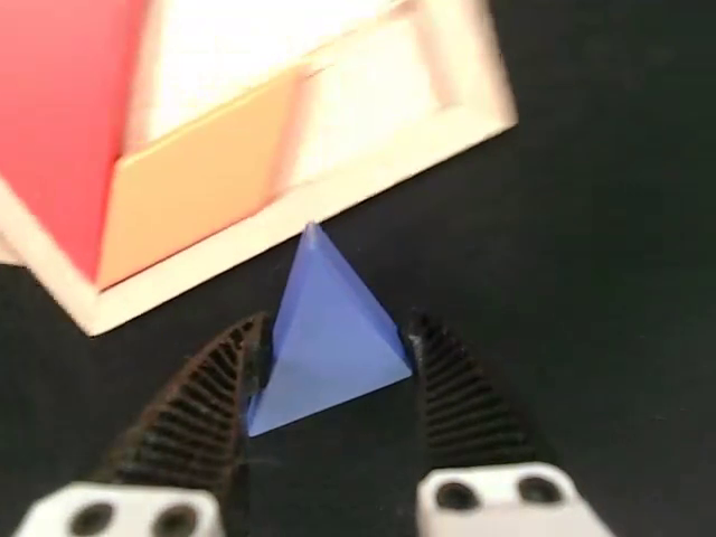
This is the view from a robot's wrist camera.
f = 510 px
Prompt: What depth would a depth sensor at the camera report for point (580, 200)?
Response: It's roughly 5.4 in from the lens.

Prompt: What's the range from the camera to the darker blue triangle located at (324, 336)?
Response: About 4.6 in from the camera.

Prompt: How far into the scene is point (497, 460), counting from the camera?
Response: Estimated at 3.3 in.

Prompt: Find the depth of point (178, 413).
Response: The depth is 3.6 in.

Prompt: how far away is point (374, 180) from the camera in this shot
Response: Somewhere near 5.0 in.

